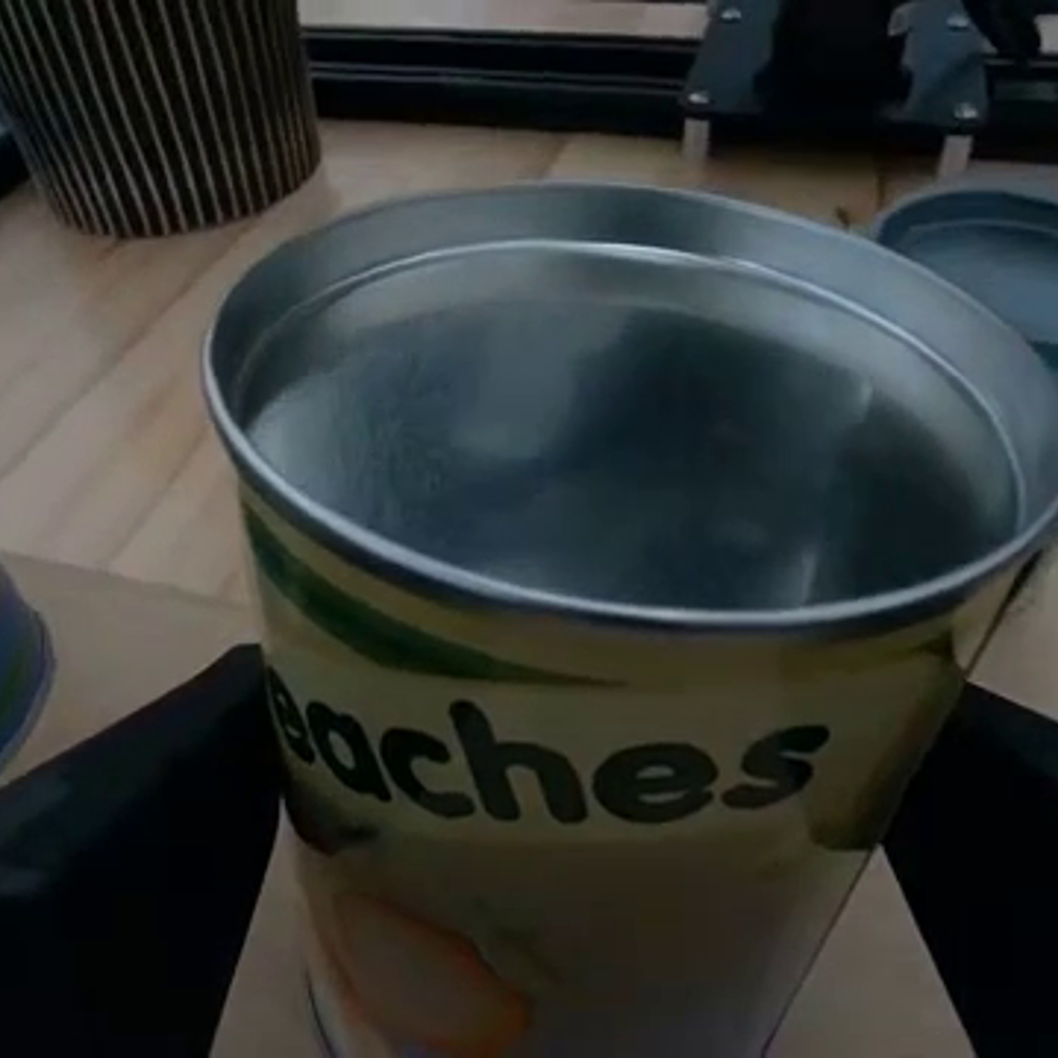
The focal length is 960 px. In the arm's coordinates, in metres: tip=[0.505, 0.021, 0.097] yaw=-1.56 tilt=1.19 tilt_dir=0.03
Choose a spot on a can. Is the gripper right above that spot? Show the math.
Can: pixel (656, 454)
Where the gripper would land: (585, 1040)
Offset right in the image ≈ 0.009 m
Offset up in the image ≈ 0.023 m
Image right, in the arm's axes = (cos(yaw), sin(yaw)) = (cos(-1.56), sin(-1.56)) = (0.011, -1.000)
Image up, in the arm's axes = (-sin(yaw), cos(yaw)) = (1.000, 0.011)
Move = offset right × image right + offset up × image up = 0.009 × (0.011, -1.000) + 0.023 × (1.000, 0.011) = (0.023, -0.009) m
New position = tip + move = (0.505, 0.021) + (0.023, -0.009) = (0.528, 0.012) m
Distance to move = √(0.023² + (-0.009)²) = 0.025 m
Lined up (within 0.02 m)? 0.025 ≥ 0.02, so no
